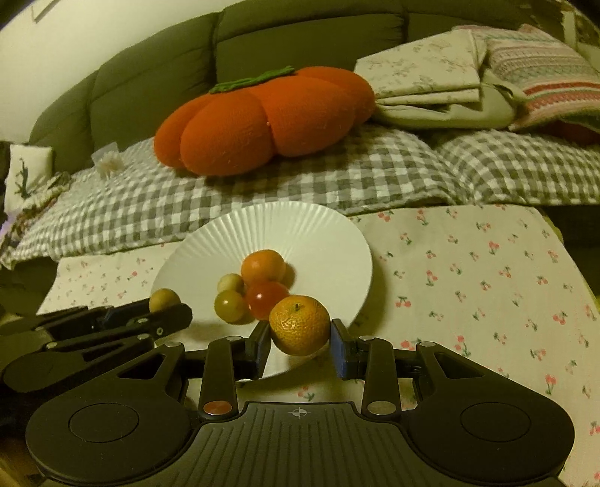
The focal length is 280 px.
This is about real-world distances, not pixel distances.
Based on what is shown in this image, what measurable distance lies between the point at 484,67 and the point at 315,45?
0.461 meters

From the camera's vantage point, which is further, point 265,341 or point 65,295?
point 65,295

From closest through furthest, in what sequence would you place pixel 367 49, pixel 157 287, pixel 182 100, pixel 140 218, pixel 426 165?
pixel 157 287 → pixel 426 165 → pixel 140 218 → pixel 367 49 → pixel 182 100

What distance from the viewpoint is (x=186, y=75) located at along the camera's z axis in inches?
27.08

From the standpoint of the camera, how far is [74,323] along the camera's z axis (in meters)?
0.148

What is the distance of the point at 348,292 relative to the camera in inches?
8.57

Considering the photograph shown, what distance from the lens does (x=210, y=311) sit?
0.832 feet

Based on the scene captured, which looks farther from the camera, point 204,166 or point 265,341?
point 204,166

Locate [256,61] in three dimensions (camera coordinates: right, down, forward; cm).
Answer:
(-13.2, -57.7, 66.4)

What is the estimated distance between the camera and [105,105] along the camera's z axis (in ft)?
2.459

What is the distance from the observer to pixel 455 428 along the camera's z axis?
0.149 feet

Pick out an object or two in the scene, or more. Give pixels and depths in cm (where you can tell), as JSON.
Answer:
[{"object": "mandarin", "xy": [299, 325], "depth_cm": 12.6}, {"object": "yellow-green fruit", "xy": [164, 299], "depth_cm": 18.6}, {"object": "white ribbed plate", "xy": [323, 232], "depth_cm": 27.7}, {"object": "red fruit", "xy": [267, 299]}, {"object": "orange fruit", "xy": [263, 267], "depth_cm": 25.1}]

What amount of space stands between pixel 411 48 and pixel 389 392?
65.6 cm

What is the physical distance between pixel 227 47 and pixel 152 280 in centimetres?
76.8

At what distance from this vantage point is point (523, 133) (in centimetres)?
34.5

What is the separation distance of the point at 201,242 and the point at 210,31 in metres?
0.829

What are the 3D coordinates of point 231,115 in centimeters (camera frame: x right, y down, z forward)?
(-8.6, -17.7, 30.5)

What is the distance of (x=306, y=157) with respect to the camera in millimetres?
368
